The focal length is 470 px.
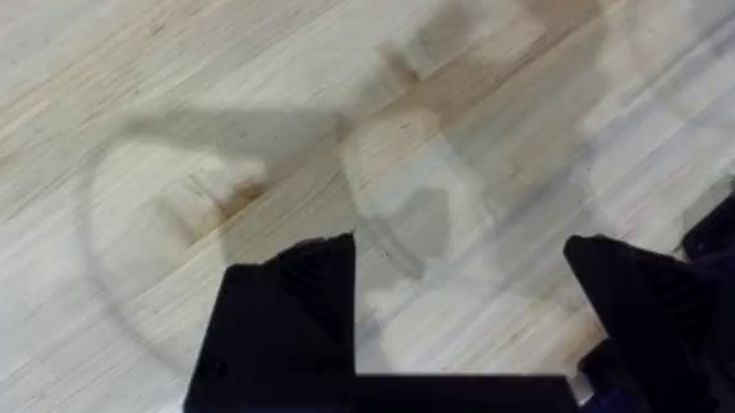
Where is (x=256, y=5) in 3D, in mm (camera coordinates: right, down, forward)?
(-88, -159, 368)

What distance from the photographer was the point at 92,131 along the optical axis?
34.2 centimetres

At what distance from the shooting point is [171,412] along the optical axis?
1.206 ft

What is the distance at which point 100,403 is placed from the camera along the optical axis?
353 mm

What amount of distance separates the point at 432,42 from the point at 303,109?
128 mm

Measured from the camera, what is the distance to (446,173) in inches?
16.51

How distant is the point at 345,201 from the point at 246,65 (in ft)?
0.444

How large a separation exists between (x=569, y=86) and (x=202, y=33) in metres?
0.331

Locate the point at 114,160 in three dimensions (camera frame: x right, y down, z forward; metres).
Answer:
(-0.191, -0.035, 0.347)

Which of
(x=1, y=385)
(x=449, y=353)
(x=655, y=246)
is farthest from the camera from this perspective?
(x=655, y=246)

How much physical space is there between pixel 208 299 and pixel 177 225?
0.212 ft

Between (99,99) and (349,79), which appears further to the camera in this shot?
(349,79)

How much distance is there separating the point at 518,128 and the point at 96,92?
35.3cm

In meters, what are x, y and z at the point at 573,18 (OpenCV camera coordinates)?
(0.192, -0.176, 0.443)

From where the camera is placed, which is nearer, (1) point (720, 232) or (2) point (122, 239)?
(2) point (122, 239)

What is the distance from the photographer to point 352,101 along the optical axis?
1.288 feet

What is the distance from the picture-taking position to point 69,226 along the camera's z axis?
1.119 ft

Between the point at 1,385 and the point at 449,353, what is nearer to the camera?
the point at 1,385

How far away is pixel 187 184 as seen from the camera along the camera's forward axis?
1.186 feet

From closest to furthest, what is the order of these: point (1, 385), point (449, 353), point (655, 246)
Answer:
point (1, 385)
point (449, 353)
point (655, 246)

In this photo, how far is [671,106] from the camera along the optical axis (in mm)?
479

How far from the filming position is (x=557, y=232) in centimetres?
45.3

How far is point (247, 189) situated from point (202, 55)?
0.109 m
